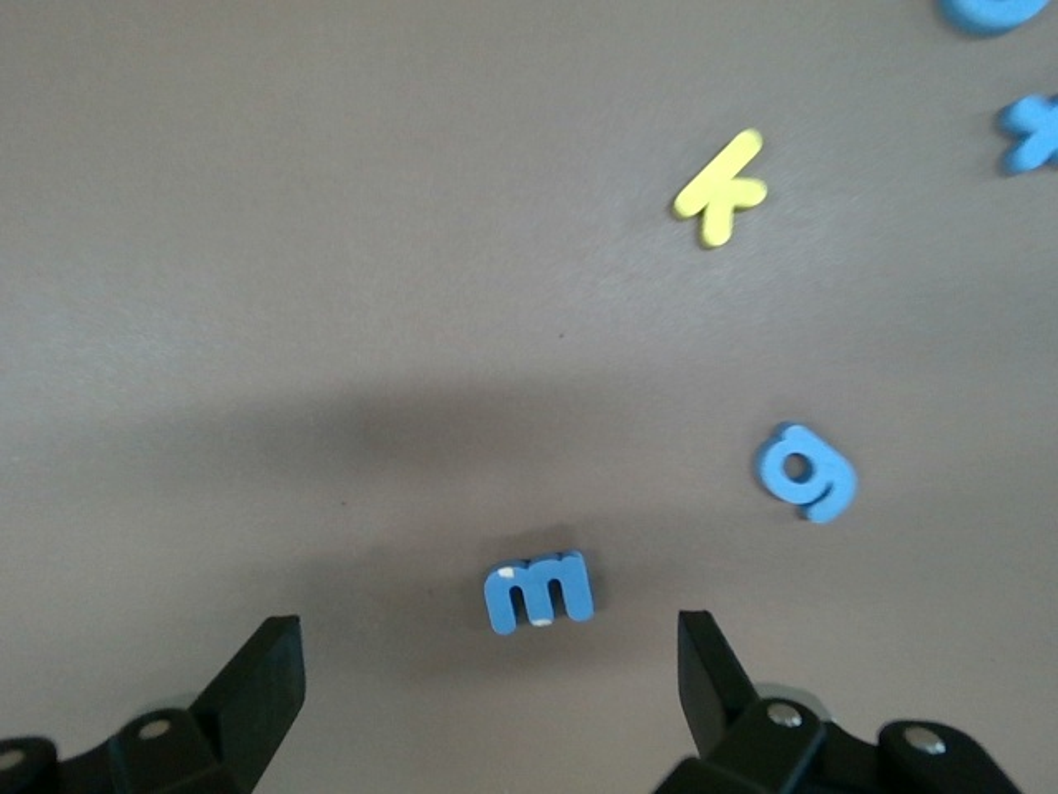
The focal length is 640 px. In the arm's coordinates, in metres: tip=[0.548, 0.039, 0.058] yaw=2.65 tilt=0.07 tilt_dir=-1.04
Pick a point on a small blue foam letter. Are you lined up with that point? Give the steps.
Small blue foam letter: pixel (824, 488)
Where the gripper would land: (510, 556)
Error right in the picture ≈ 0.106 m
Error up in the picture ≈ 0.024 m
Picture right, in the arm's axes = (cos(yaw), sin(yaw)) = (cos(2.65), sin(2.65)) = (-0.882, 0.472)
Picture up, in the arm's axes = (-sin(yaw), cos(yaw)) = (-0.472, -0.882)
Move = error right × picture right + error up × picture up = 0.106 × (-0.882, 0.472) + 0.024 × (-0.472, -0.882) = (-0.105, 0.029) m
Goal = tip + move = (0.548, 0.039) + (-0.105, 0.029) = (0.443, 0.068) m
Distance to move = √((-0.105)² + 0.029²) = 0.109 m
Lined up (within 0.02 m)? 0.109 ≥ 0.02, so no
